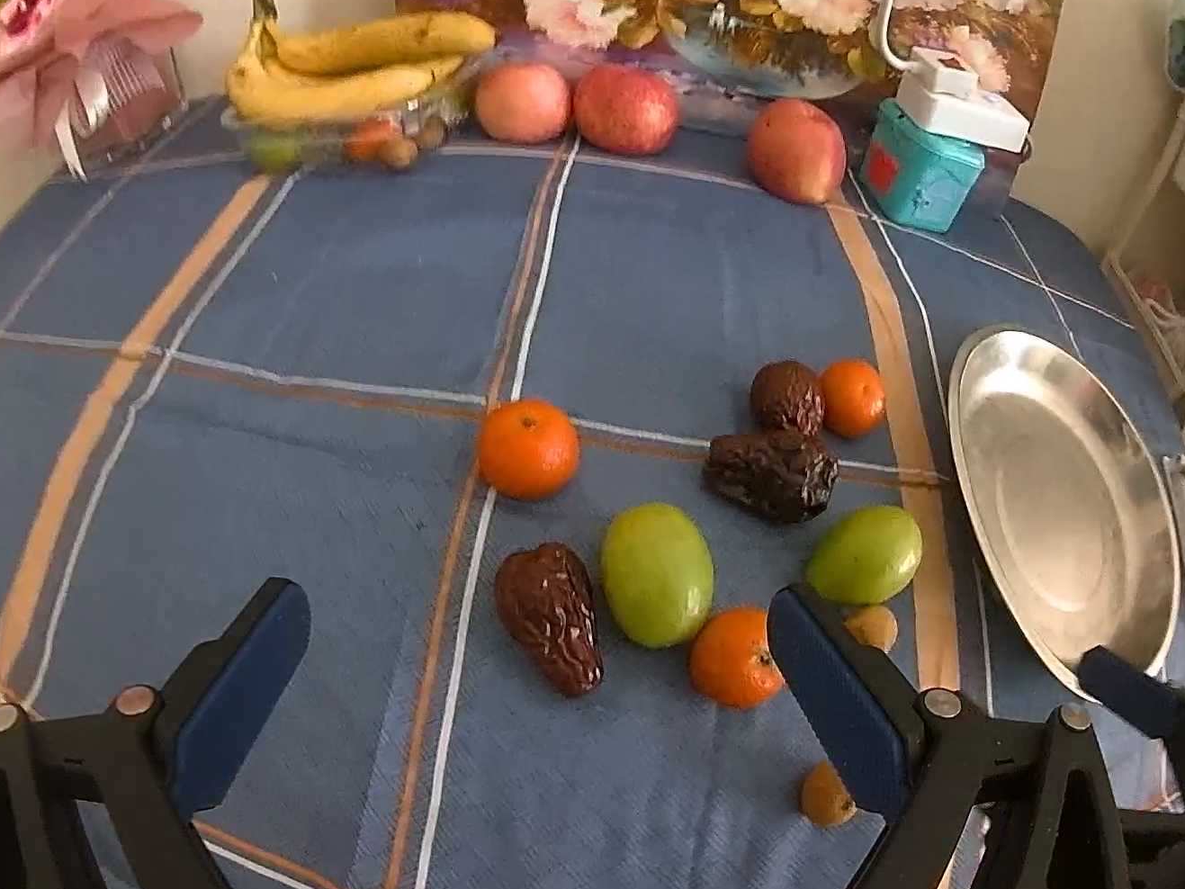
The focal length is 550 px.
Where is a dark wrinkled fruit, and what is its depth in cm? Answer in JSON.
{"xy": [542, 588], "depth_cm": 17.2}
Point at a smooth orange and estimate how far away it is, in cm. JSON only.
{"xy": [526, 451], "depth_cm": 20.1}
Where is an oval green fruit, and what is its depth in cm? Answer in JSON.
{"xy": [657, 568], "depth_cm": 17.2}
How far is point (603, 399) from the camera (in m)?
0.246
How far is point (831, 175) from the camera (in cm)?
31.4
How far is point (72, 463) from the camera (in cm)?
22.0
